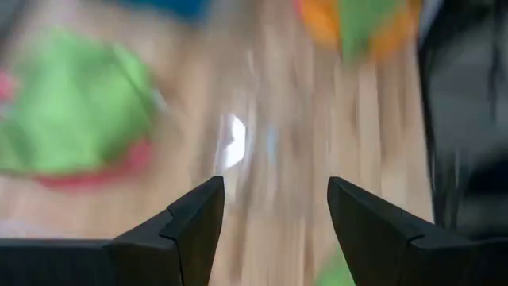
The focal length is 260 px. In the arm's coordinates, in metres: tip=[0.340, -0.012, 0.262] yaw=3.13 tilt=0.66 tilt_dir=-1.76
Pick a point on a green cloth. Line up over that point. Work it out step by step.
Green cloth: at (80, 114)
Going straight down, the gripper lands at: (237, 214)
Gap right in the image ~ -0.206 m
Gap up in the image ~ 0.118 m
Image right, in the arm's axes = (cos(yaw), sin(yaw)) = (cos(3.13), sin(3.13)) = (-1.000, 0.012)
Image up, in the arm's axes = (-sin(yaw), cos(yaw)) = (-0.012, -1.000)
Move = gap right * image right + gap up * image up = -0.206 * (-1.000, 0.012) + 0.118 * (-0.012, -1.000) = (0.205, -0.120) m
New position = tip + move = (0.340, -0.012) + (0.205, -0.120) = (0.545, -0.132) m
Distance to move = sqrt(0.205**2 + (-0.120)**2) = 0.238 m
Already lined up (within 0.02 m)? 0.238 >= 0.02, so no
